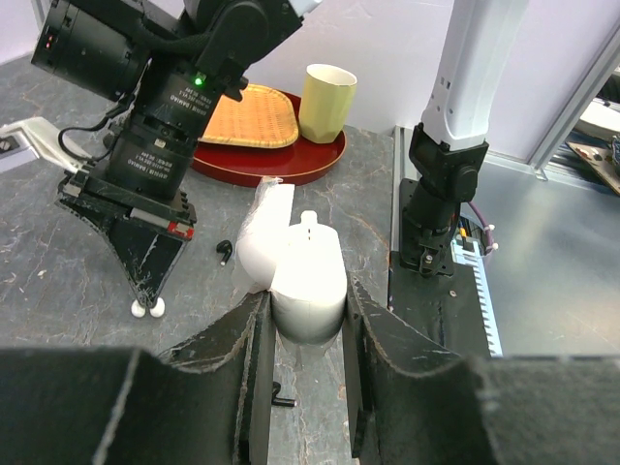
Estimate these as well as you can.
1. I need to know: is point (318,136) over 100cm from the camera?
No.
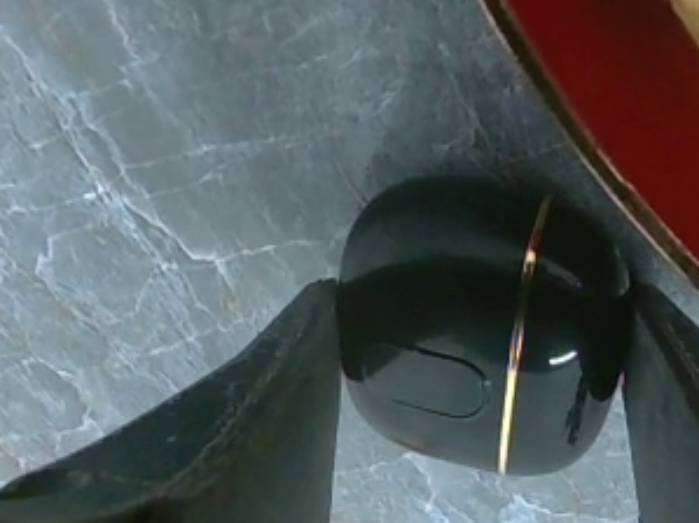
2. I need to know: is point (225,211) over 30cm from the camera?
No.
